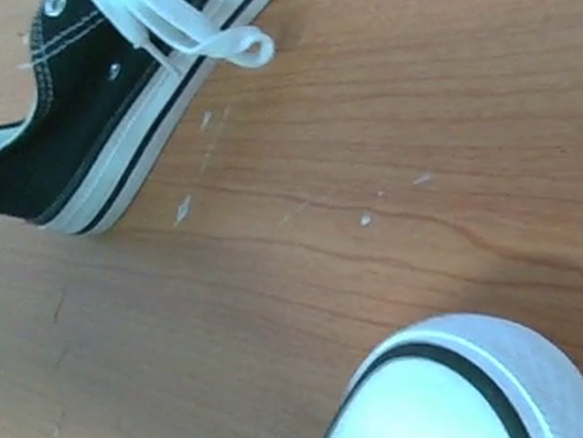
Query: please estimate depth for the point at (x=106, y=217)
Answer in inches. Just the number.
Result: 13.5
Query: Please report the distance between the lens and the point at (x=326, y=53). Answer in inches. Just the number.
Result: 10.8
Query: Quick one: the point at (x=94, y=232) nearer the lens than the point at (x=371, y=339)? (yes/no)
Result: No
Query: Checking: how far is the point at (x=337, y=250) from my camera right now? Answer in inches. Just the number.
Result: 9.7
Query: Can you tell how far the point at (x=512, y=200) is from the camera? Answer in inches. Just the number.
Result: 7.9
Query: Let me know the depth of the point at (x=79, y=420). Answer in inches. Just the number.
Result: 13.1
